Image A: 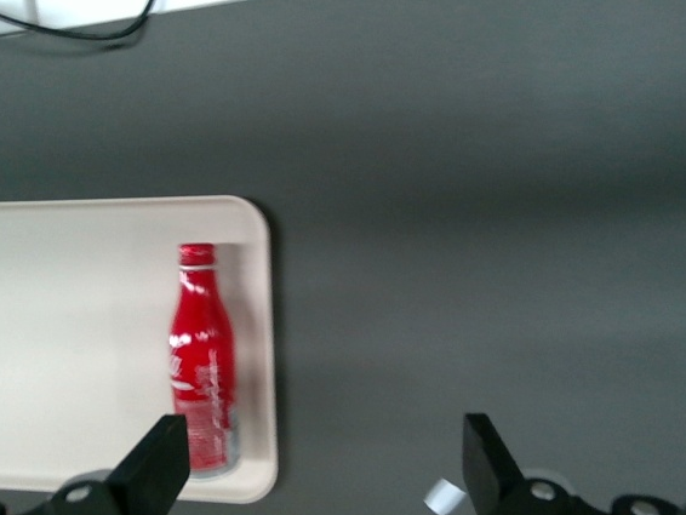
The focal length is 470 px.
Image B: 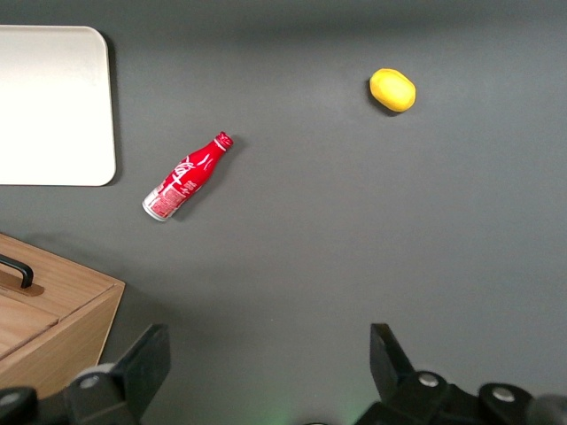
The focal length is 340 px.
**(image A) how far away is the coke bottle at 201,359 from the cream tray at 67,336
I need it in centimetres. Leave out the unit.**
15.3

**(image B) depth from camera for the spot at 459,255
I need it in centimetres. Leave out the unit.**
62.0

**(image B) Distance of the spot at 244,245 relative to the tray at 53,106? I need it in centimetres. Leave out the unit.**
41.8

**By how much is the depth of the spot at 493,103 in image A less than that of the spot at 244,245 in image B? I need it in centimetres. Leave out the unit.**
24.9

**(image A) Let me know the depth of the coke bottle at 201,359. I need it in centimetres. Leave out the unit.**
38.0

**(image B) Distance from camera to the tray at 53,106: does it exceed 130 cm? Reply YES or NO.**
NO

